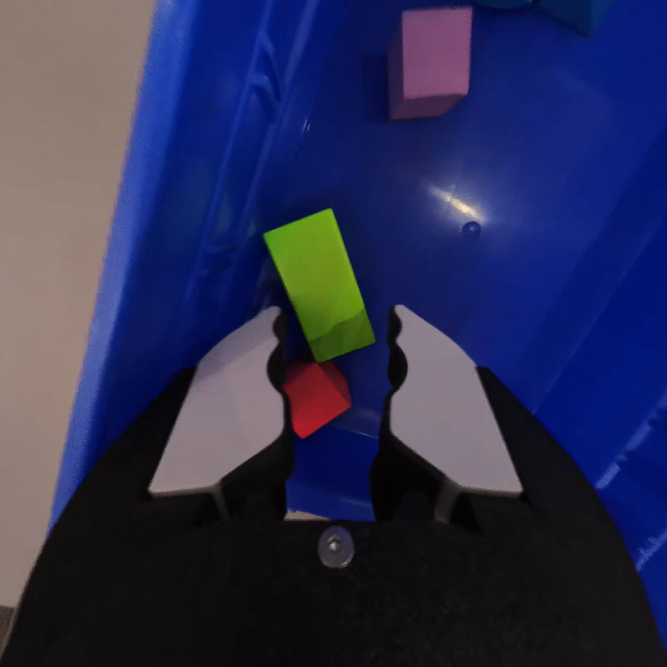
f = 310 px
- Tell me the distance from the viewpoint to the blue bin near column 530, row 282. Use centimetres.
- Approximately 17 cm.
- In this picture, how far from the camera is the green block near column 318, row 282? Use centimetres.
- Approximately 13 cm.
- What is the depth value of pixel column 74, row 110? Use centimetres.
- Approximately 13 cm.
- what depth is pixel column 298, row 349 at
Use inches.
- Approximately 7 in.
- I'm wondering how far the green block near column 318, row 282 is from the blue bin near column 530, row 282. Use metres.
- Approximately 0.12 m.
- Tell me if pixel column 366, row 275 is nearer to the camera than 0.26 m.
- Yep.
